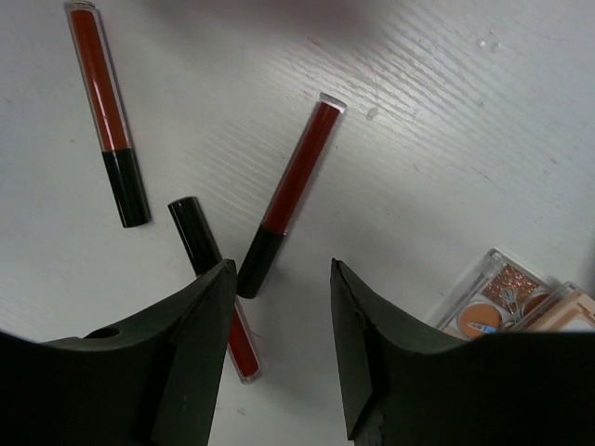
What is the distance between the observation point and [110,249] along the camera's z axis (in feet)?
0.653

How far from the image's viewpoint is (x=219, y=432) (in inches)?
8.70

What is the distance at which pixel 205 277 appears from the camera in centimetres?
11.8

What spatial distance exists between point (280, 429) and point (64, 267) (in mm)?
157

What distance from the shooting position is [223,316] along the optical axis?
0.125 m

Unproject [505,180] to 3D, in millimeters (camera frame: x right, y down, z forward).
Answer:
(93, -22, 163)

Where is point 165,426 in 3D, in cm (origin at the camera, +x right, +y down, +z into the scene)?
(-2.7, 4.1, 7.5)

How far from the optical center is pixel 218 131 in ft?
0.573

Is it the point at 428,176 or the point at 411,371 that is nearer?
the point at 411,371

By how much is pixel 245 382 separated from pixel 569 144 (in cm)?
19.7

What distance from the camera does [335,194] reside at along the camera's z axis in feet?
0.573

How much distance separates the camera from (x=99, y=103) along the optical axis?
0.561 ft

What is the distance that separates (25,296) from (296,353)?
0.542 ft

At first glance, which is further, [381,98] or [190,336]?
[381,98]

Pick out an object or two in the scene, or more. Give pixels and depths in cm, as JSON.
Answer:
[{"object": "counter", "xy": [446, 138], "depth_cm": 16.1}]

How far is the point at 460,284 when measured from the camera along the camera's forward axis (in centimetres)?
17.7

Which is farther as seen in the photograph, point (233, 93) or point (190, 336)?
point (233, 93)

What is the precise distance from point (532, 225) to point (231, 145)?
0.477 feet
